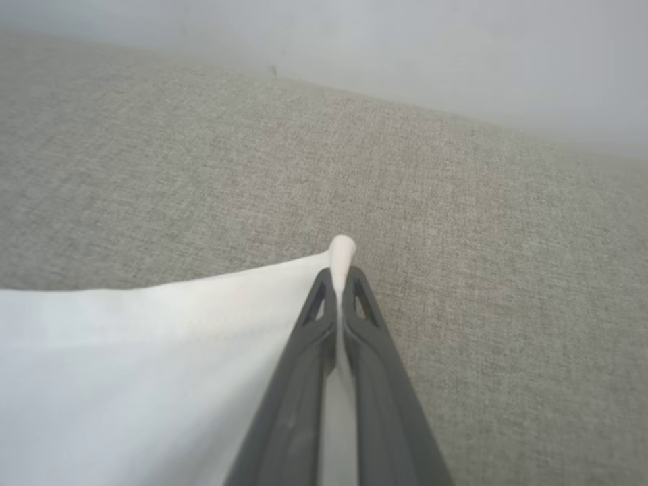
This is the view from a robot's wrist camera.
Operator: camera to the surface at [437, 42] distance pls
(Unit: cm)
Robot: 29.0
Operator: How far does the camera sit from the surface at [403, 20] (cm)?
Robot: 28.5
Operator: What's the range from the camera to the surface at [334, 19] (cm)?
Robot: 30.2
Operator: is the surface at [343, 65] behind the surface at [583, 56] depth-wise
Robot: yep
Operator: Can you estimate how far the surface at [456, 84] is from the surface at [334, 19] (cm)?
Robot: 12.3
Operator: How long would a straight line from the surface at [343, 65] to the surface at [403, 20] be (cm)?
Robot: 6.8
